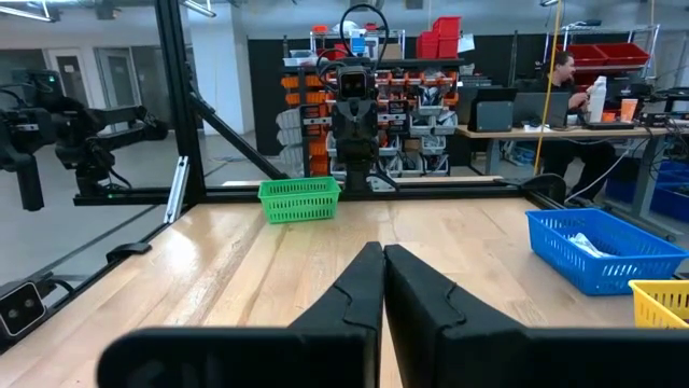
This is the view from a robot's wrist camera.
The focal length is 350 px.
Depth of pixel 270,147 minus depth of pixel 507,130? I need it in feet. No need to be exact. 6 ft
How far away does pixel 493,69 sit from the point where this was shot? I need it in feet. No need to be exact. 12 ft
Give me the depth of pixel 475,115. I need it in feet. No need to be exact. 7 ft
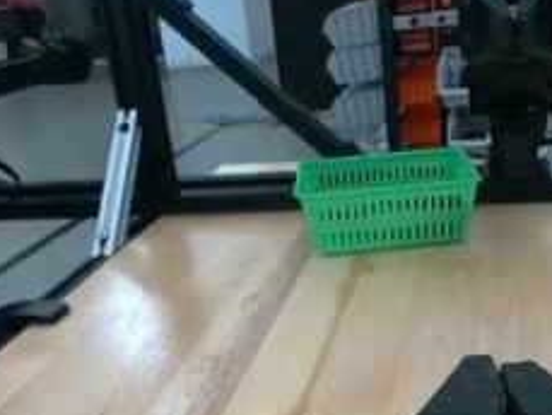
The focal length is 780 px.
How far away does pixel 273,322 sit from the point where this was shot? I need it in feet. No need to be exact. 2 ft
Give me the depth of pixel 167,326. I need it in feet. No need to be exact. 2 ft
